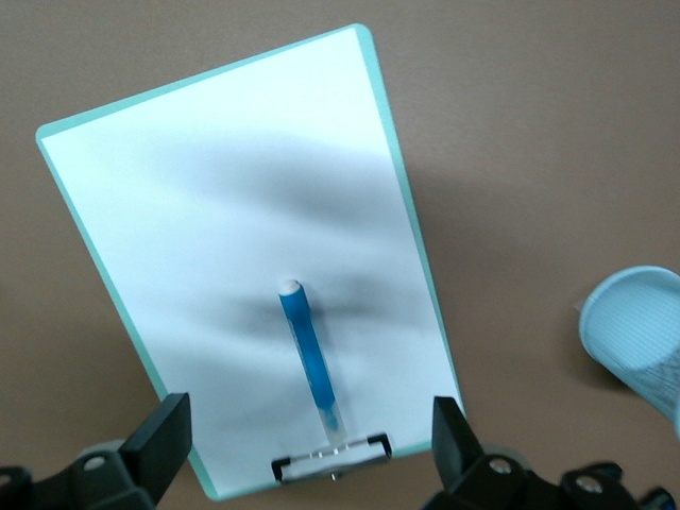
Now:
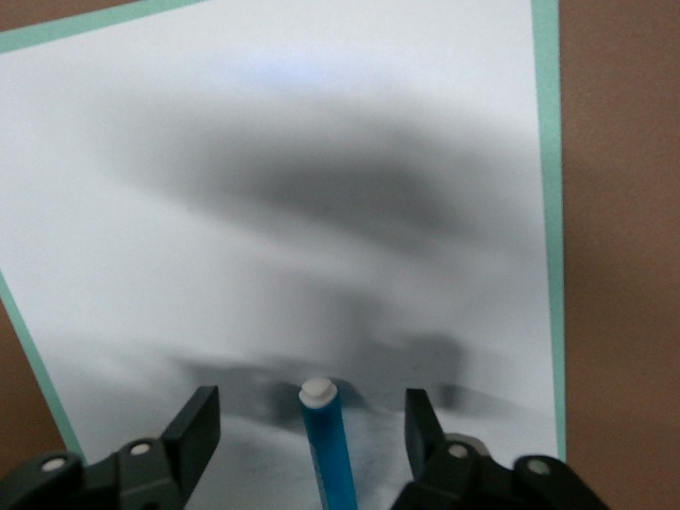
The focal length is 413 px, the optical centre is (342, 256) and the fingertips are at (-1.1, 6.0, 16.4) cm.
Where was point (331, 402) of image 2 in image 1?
[297, 291]
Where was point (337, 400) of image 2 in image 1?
[301, 291]
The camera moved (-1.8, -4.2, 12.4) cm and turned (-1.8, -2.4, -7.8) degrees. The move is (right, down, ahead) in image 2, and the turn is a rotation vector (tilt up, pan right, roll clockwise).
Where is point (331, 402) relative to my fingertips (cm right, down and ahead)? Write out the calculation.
Same point in image 1: (297, 291)
Lens distortion: small
Corrected for the turn = (297, 291) rotated by (1.8, 2.4, 7.8) degrees = (311, 273)
Parallax in y = 273 − 402 = -129 px
Pixels from centre = 273 − 256 = 17 px
Depth = (focal length × move down − pixels from centre × move ahead) ÷ parallax = (413 × (-4.2) − 17 × 12.4) ÷ (-129) = (-1734.6 − 210.8) ÷ (-129) = -1945.4 ÷ (-129) = 15.1 cm
Right of the camera = (x − centre x) × depth ÷ focal length = (331 − 342) × 15.1 ÷ 413 = -0.4 cm
Down from the camera = (y − centre y) × depth ÷ focal length = (402 − 256) × 15.1 ÷ 413 = 5.3 cm
Offset = (right, down, depth) − fingertips = (-0.4, 5.3, 15.1) − (-1.1, 6.0, 16.4) = (0.7, -0.7, -1.3) cm
Is that point where the fingertips would close? yes
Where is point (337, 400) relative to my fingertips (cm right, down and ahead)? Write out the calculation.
Same point in image 1: (301, 291)
Lens distortion: small
Corrected for the turn = (301, 291) rotated by (1.8, 2.4, 7.8) degrees = (315, 273)
Parallax in y = 273 − 400 = -127 px
Pixels from centre = 273 − 256 = 17 px
Depth = (focal length × move down − pixels from centre × move ahead) ÷ parallax = (413 × (-4.2) − 17 × 12.4) ÷ (-127) = (-1734.6 − 210.8) ÷ (-127) = -1945.4 ÷ (-127) = 15.3 cm
Right of the camera = (x − centre x) × depth ÷ focal length = (337 − 342) × 15.3 ÷ 413 = -0.2 cm
Down from the camera = (y − centre y) × depth ÷ focal length = (400 − 256) × 15.3 ÷ 413 = 5.3 cm
Offset = (right, down, depth) − fingertips = (-0.2, 5.3, 15.3) − (-1.1, 6.0, 16.4) = (0.9, -0.7, -1.1) cm
Is that point where the fingertips would close? yes
